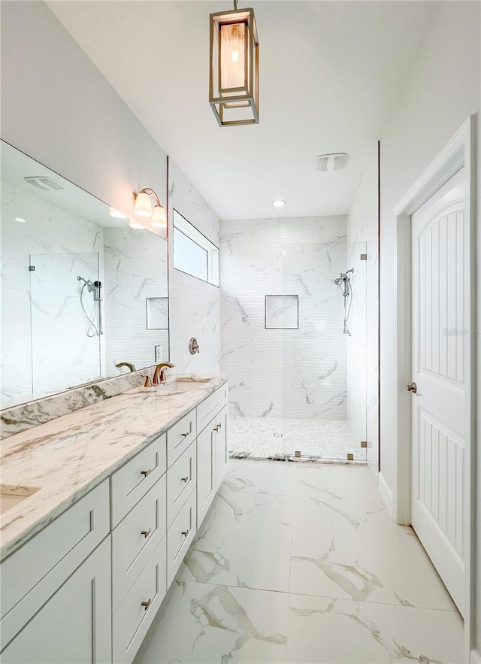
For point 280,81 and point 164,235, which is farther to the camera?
point 164,235

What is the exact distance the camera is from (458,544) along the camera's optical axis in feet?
4.98

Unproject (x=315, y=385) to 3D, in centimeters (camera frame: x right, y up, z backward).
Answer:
(84, -60, -392)

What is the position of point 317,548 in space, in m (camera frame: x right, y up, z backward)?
(0.44, -1.23, -1.99)

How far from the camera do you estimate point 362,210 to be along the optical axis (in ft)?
10.9

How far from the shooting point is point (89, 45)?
173 centimetres

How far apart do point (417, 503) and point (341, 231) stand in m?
3.20

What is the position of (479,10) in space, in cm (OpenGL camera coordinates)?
(81, 108, -118)

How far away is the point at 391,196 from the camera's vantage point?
2316mm

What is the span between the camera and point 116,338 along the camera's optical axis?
6.92 ft

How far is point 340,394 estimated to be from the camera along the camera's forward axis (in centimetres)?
388

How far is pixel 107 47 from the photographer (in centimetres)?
174

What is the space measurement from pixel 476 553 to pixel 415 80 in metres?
2.17

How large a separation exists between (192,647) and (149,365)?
5.16 feet

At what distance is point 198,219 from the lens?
3.68 m

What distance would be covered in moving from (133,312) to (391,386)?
1.78 m

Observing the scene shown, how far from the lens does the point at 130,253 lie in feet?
7.42

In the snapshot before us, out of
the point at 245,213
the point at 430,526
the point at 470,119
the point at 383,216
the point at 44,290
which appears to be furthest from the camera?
the point at 245,213

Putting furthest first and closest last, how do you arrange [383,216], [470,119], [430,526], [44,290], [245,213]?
[245,213], [383,216], [430,526], [44,290], [470,119]

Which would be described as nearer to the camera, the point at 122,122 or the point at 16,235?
the point at 16,235

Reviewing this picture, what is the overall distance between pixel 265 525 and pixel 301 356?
2.07 m

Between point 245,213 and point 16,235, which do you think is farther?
point 245,213

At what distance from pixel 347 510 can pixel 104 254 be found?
7.49ft
